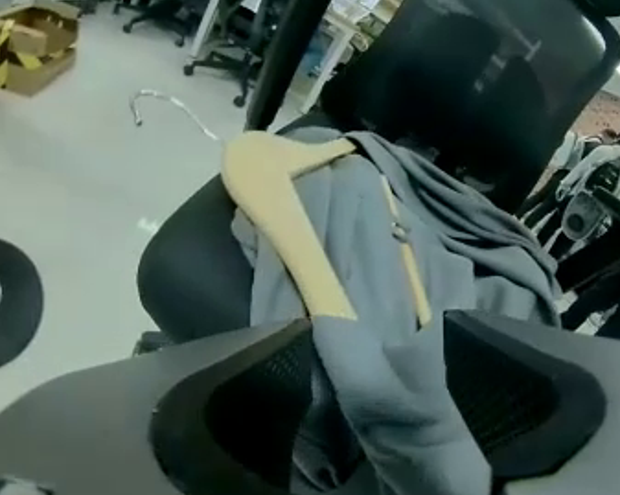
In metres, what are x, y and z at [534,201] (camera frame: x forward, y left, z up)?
(2.413, -2.441, 0.388)

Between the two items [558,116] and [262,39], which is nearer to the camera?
[558,116]

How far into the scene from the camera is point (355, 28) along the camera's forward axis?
1.427 meters

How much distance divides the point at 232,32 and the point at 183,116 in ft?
1.832

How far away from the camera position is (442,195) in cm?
28.3

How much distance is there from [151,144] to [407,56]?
1045 millimetres

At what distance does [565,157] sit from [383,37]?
9.616ft

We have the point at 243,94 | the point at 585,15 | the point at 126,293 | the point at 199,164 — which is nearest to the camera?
the point at 585,15

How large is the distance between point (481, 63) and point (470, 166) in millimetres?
206

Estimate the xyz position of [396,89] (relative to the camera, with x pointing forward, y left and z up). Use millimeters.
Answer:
(418, -148, 278)

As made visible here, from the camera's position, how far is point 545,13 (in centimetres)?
28.1

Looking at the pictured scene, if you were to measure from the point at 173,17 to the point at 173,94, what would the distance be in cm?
115.0

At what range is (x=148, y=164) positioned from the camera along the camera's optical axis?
974 millimetres

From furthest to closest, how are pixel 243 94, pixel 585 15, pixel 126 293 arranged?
pixel 243 94, pixel 126 293, pixel 585 15

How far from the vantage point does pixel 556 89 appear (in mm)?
345

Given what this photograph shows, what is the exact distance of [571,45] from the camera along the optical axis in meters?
0.294

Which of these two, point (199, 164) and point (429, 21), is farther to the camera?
point (199, 164)

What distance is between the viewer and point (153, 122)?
1103mm

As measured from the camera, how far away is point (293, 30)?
0.732 feet

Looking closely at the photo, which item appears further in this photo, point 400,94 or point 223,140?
point 223,140

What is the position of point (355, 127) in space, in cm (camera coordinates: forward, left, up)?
(47.9, -8.2, 22.2)

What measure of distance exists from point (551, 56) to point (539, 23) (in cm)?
7.1

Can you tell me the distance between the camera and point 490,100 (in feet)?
1.287
